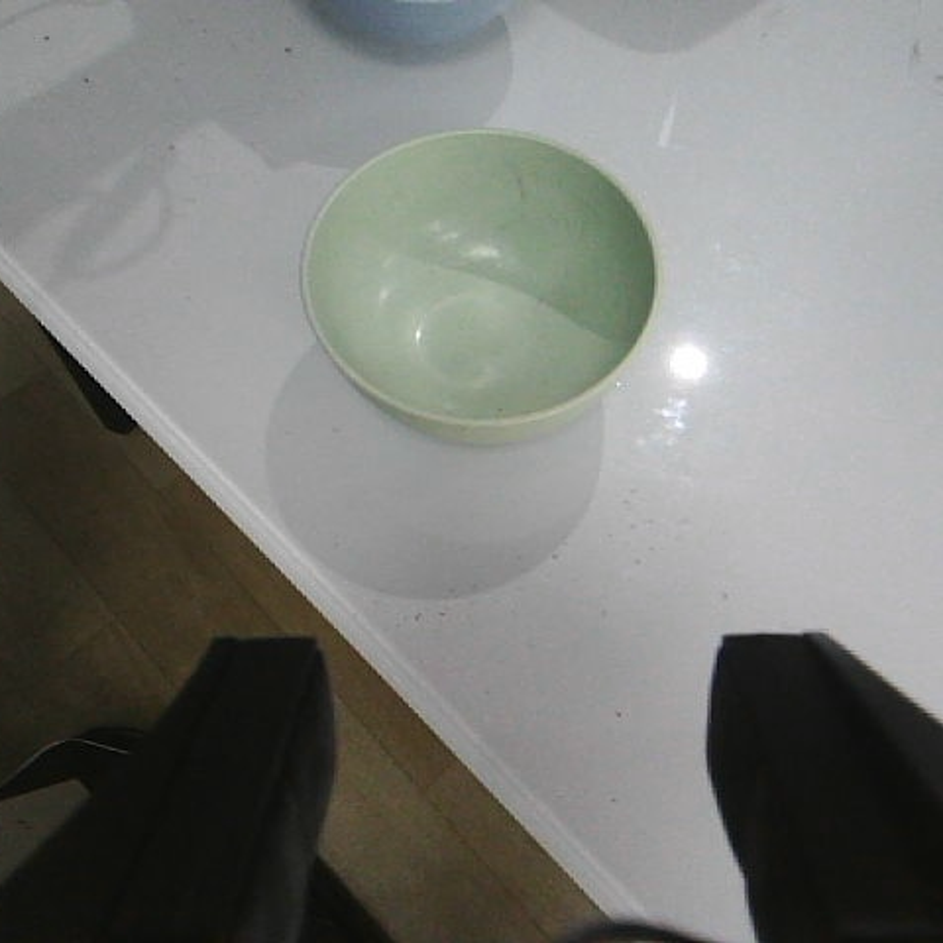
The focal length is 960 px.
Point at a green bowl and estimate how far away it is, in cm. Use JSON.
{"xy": [480, 270], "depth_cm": 41.4}
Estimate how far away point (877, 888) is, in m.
0.077
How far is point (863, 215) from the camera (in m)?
0.449
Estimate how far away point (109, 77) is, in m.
0.470
